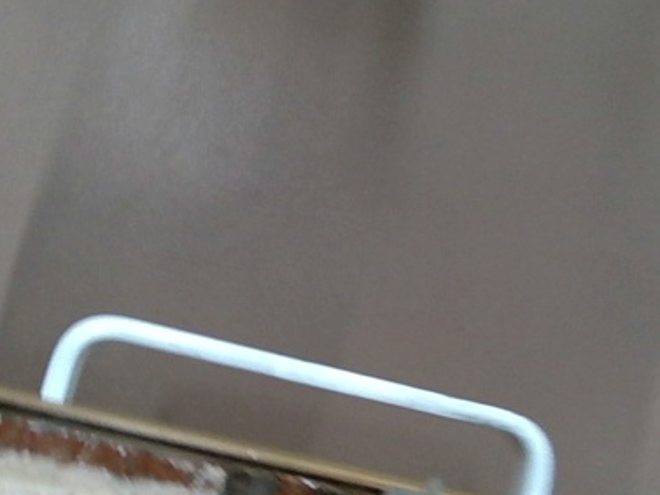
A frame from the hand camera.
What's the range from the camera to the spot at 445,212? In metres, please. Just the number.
0.38
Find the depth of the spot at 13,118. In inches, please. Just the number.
14
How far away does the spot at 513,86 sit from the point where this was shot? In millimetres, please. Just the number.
395
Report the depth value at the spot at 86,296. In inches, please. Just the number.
14
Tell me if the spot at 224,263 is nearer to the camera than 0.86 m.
Yes.
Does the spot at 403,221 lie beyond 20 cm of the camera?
Yes.
